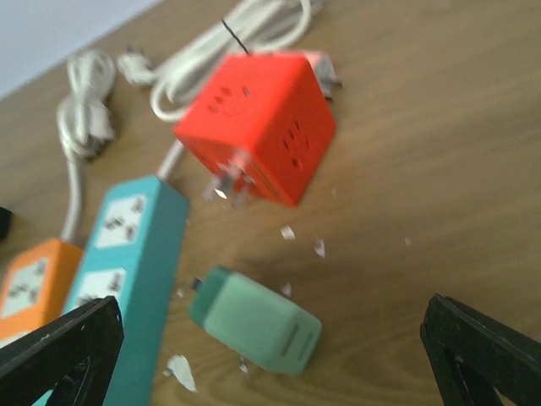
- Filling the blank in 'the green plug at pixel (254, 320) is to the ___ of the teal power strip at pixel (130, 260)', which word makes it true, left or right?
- right
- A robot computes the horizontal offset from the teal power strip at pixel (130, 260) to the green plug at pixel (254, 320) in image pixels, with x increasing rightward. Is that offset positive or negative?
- positive
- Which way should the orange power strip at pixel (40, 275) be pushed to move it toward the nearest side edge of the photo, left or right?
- left
